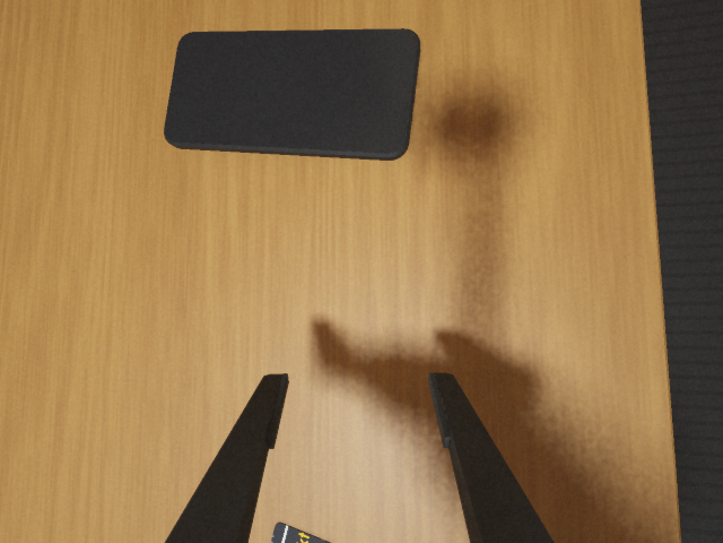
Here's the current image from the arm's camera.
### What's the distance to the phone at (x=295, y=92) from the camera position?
22.0cm.

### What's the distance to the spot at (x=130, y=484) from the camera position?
22.8cm.

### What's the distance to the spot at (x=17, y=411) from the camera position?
24.9cm.

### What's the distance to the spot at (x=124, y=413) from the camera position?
23.3cm.

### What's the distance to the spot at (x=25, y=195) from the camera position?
26.2cm.

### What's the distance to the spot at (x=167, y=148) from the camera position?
24.3cm.

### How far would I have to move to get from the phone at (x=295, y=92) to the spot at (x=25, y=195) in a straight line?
21.6cm.

